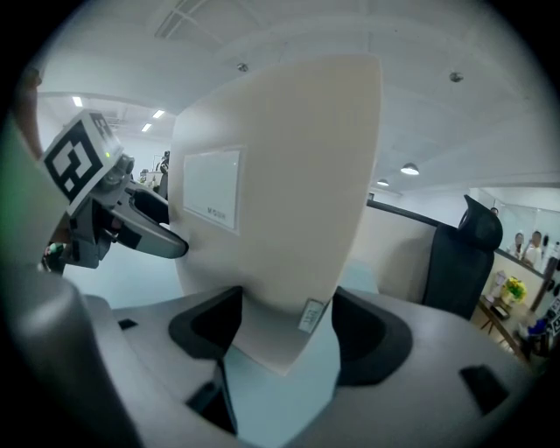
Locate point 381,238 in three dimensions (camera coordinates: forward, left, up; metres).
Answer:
(0.509, -0.428, -0.078)

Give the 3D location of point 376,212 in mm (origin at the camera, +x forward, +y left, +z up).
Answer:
(502, -391, 38)

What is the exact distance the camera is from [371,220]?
51.8 cm

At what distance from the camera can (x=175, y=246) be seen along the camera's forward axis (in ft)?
0.452

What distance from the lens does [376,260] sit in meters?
0.531

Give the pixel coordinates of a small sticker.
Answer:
(309, 314)

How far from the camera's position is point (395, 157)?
12.576 feet

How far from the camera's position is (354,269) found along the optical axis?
461 millimetres

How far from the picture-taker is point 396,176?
15.792ft

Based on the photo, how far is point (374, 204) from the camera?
0.511 m

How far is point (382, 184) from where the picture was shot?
17.803 feet
